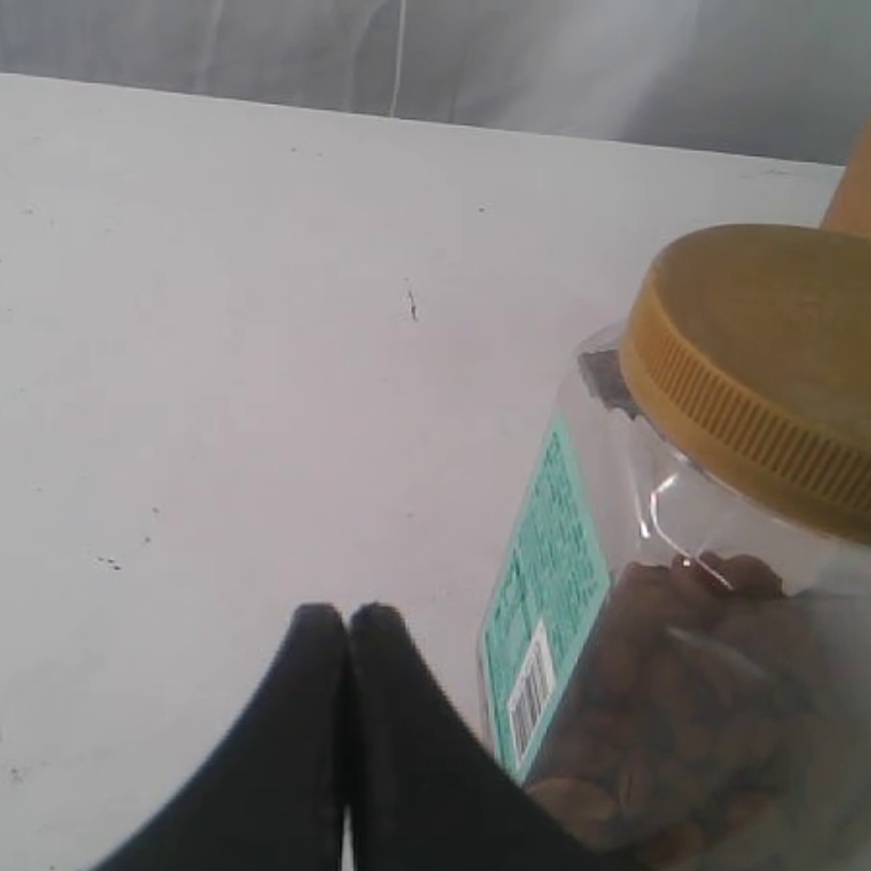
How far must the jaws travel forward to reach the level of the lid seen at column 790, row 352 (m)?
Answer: Roughly 0.07 m ahead of the tips.
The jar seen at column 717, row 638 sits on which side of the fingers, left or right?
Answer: Going by the photo, right.
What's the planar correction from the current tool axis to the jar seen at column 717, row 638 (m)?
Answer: It's 0.07 m to the right and 0.03 m down.
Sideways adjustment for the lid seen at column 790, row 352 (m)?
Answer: Around 0.08 m to the right.
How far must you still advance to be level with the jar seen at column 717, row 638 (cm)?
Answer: The jar seen at column 717, row 638 is 6 cm ahead.
